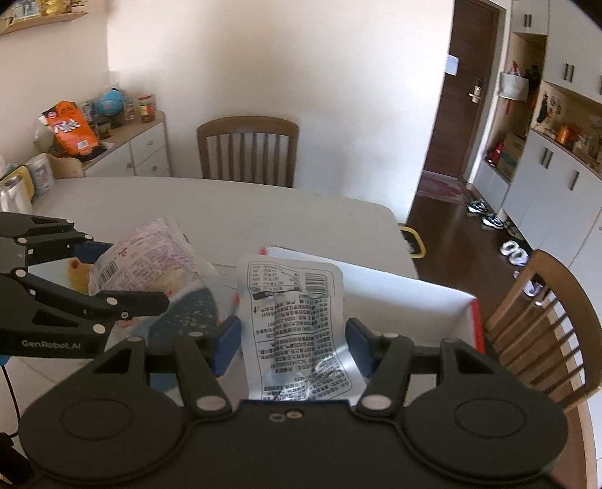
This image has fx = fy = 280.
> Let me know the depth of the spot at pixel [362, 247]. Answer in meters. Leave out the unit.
0.523
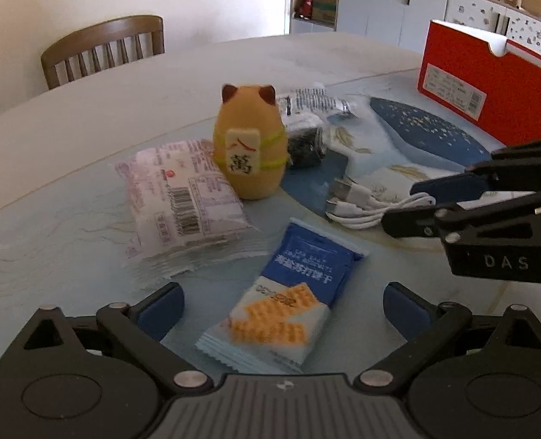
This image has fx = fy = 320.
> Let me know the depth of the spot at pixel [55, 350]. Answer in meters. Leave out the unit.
0.062
